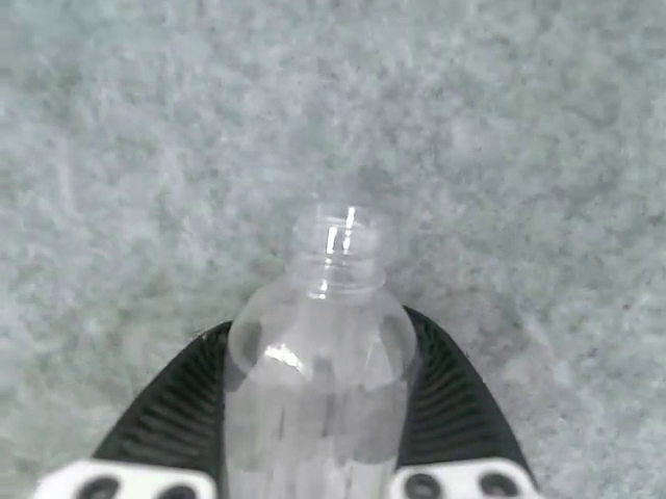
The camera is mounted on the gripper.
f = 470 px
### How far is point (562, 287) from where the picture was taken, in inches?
I'd say 5.2in.

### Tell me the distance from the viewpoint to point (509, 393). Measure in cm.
Point (509, 393) sits about 14.0cm away.

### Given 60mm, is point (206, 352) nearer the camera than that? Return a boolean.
false

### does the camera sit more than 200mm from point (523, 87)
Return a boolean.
false

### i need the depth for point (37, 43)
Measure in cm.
Roughly 10.1cm from the viewpoint.

